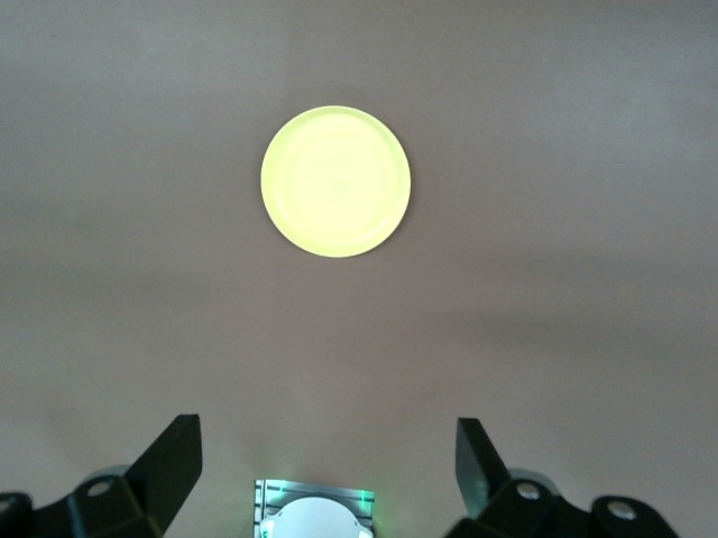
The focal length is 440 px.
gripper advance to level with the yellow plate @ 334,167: 399mm
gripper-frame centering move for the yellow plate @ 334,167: left: 19mm, up: 144mm
